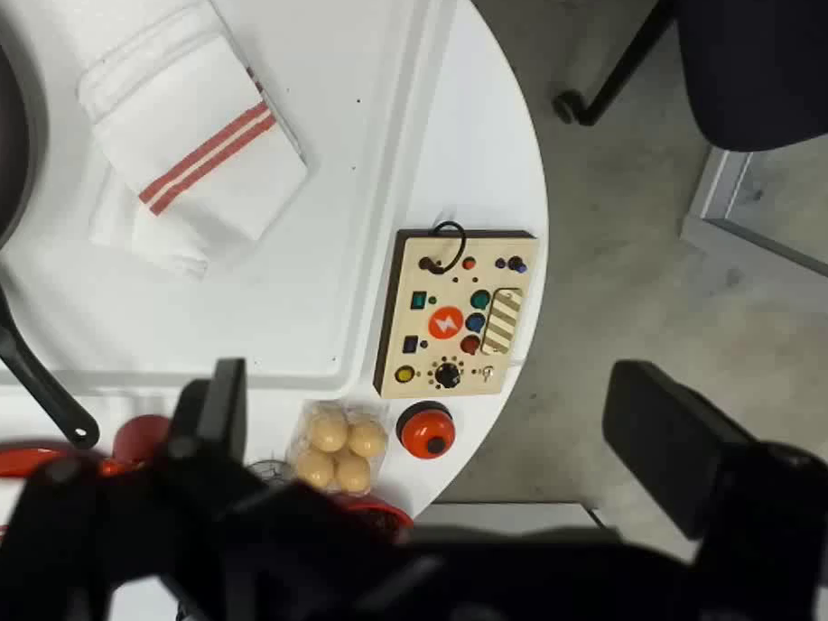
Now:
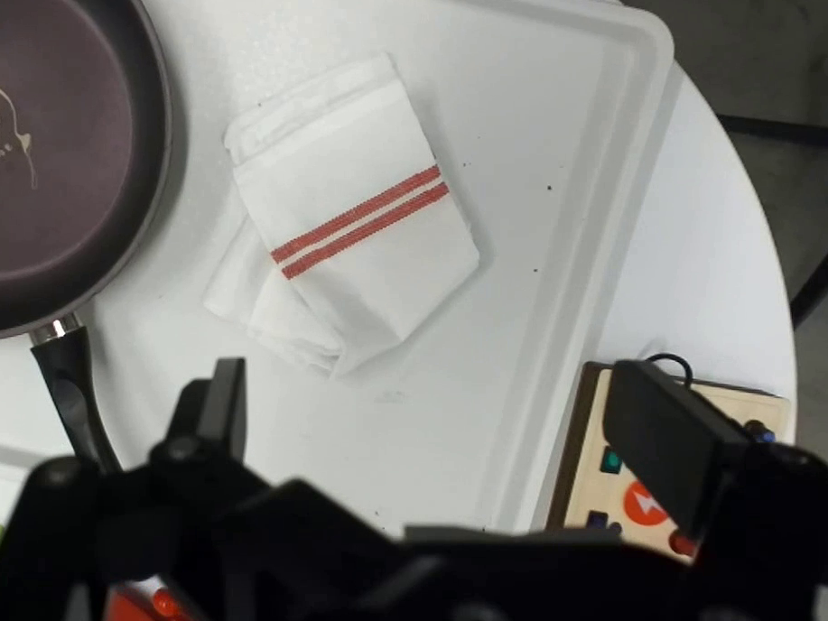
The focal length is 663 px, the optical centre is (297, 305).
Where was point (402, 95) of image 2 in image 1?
[226, 47]
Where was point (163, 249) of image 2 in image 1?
[44, 194]
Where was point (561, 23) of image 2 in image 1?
out of view
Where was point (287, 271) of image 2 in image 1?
[154, 208]
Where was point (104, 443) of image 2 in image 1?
[36, 364]
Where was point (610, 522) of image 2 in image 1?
[420, 340]
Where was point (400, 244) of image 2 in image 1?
[243, 168]
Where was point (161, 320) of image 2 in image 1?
[55, 251]
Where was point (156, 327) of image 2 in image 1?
[53, 257]
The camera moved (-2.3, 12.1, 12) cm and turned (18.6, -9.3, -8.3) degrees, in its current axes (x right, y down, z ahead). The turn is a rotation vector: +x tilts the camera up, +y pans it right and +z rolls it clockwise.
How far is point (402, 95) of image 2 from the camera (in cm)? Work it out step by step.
Match in image 1: (226, 47)
Lens distortion: small
With the camera's turn undone = (226, 47) rotated by (-18.6, 9.3, 8.3) degrees = (356, 275)
Shift in y = 275 - 95 = 180 px
Pixels from centre = 275 - 305 = -30 px
Depth = (focal length * move down - pixels from centre * move ahead) / shift = (663 * 12.1 - (-30) * 12) / 180 = (8022.3 - (-360)) / 180 = 8382.3 / 180 = 46.6 cm
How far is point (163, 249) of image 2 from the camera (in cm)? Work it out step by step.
Match in image 1: (44, 194)
Lens distortion: small
With the camera's turn undone = (44, 194) rotated by (-18.6, 9.3, 8.3) degrees = (165, 385)
Shift in y = 385 - 249 = 136 px
Pixels from centre = 385 - 305 = 80 px
Depth = (focal length * move down - pixels from centre * move ahead) / shift = (663 * 12.1 - 80 * 12) / 136 = (8022.3 - 960) / 136 = 7062.3 / 136 = 51.9 cm
